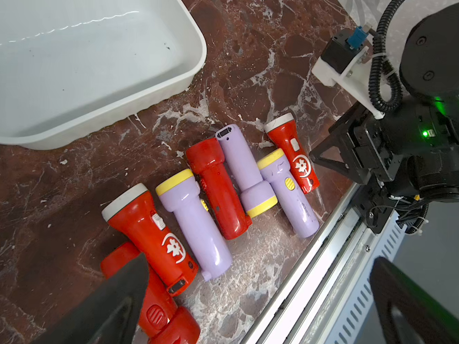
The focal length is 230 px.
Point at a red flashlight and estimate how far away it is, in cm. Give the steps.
Position in the image: (205, 157)
Endpoints: (199, 142), (241, 234)
Span in the image = √((241 - 199)² + (234 - 142)²) = 101 px
Real span ≈ 11.9 cm
Distance from the camera = focal length × real span / span in the image = 230 × 11.9 / 101 = 27.1 cm
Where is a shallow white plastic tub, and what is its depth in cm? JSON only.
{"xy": [56, 52], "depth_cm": 29.4}
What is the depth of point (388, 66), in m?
0.228
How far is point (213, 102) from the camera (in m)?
0.362
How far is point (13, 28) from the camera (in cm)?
27.2
